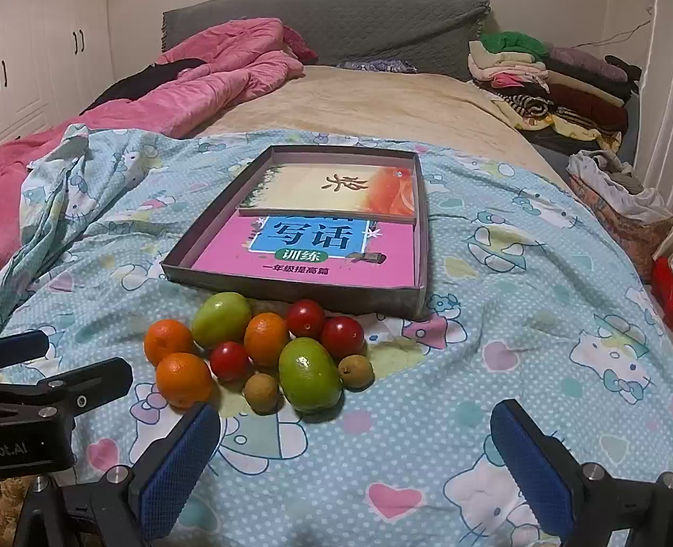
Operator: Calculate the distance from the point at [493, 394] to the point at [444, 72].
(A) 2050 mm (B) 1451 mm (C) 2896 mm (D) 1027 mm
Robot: (A)
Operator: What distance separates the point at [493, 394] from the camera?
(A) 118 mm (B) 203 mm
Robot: (B)
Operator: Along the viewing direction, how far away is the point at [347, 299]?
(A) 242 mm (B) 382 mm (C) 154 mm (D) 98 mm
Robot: (A)
